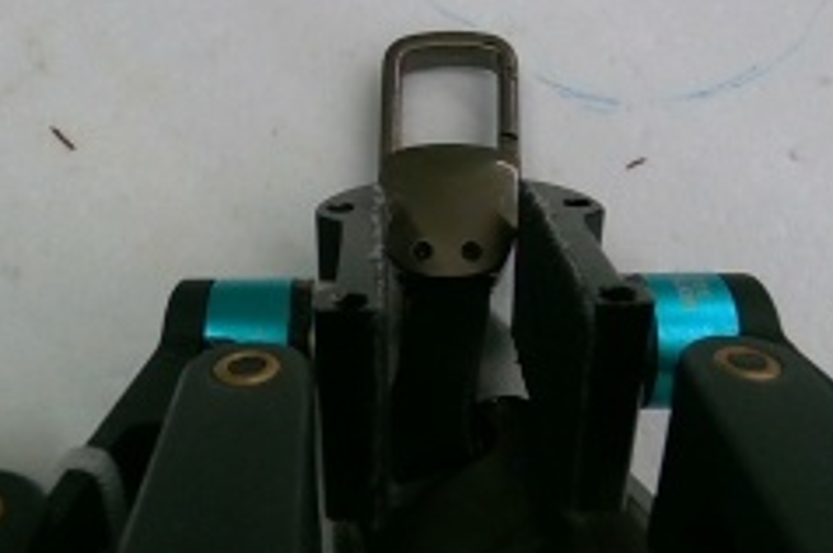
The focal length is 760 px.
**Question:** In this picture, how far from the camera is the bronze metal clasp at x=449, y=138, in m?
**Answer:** About 0.120 metres from the camera.

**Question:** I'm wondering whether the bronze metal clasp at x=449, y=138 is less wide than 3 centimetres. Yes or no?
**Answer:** Yes.

